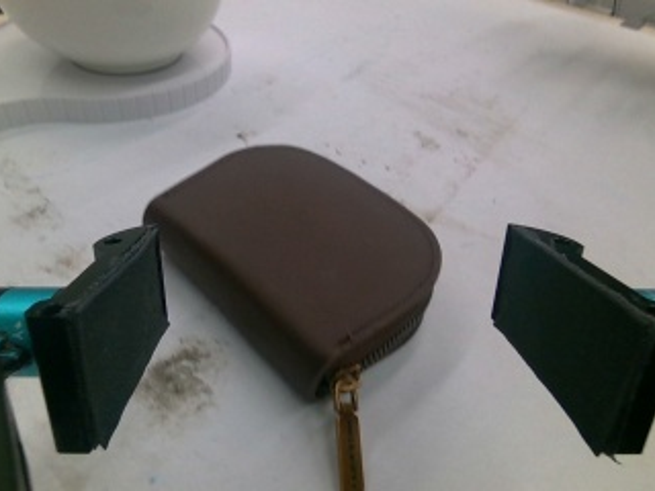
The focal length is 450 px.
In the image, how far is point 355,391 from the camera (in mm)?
145

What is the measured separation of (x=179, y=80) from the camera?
279 millimetres

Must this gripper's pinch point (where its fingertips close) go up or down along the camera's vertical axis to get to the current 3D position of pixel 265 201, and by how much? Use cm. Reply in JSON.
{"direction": "up", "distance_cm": 2.6}

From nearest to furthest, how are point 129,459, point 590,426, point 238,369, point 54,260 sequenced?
1. point 590,426
2. point 129,459
3. point 238,369
4. point 54,260

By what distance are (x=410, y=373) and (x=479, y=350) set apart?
3.3 cm

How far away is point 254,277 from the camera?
15.6cm

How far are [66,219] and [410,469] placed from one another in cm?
17.7

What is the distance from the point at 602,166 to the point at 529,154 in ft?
0.16

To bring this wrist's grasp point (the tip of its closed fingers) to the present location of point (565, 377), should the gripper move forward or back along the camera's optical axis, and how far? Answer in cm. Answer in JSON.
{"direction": "back", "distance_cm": 2.8}

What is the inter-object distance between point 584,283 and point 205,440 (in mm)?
115

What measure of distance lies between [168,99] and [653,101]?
0.39m

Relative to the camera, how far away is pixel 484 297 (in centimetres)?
20.2

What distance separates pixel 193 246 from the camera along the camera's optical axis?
6.51 inches

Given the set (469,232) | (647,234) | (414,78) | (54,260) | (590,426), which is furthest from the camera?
(414,78)

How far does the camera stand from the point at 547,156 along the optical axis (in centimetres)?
30.0

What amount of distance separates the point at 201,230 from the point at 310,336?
0.06 meters

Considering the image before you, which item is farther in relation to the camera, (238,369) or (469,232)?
(469,232)

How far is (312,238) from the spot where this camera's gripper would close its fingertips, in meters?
0.06

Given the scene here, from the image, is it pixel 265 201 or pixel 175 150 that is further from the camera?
pixel 175 150

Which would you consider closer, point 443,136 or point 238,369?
point 238,369

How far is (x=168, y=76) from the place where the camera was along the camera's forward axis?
28.1cm

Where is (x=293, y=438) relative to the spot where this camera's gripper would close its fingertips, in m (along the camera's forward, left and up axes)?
(0.030, 0.011, -0.055)

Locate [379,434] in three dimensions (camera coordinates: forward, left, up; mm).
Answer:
(150, -17, -63)

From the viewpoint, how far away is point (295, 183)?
197 millimetres

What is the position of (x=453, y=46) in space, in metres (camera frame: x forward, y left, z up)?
(0.431, -0.118, 0.189)

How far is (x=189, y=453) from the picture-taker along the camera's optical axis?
0.14 meters

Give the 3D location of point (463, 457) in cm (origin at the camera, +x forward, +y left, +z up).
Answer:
(15.0, -4.4, -7.0)
